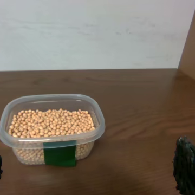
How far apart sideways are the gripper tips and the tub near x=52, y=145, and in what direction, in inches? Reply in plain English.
1.7 in left, roughly.
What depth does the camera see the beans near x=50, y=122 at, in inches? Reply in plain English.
11.1 in, roughly.
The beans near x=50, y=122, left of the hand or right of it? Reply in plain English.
Easy: left.
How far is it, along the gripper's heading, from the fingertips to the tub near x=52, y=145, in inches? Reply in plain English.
Approximately 4.5 in.
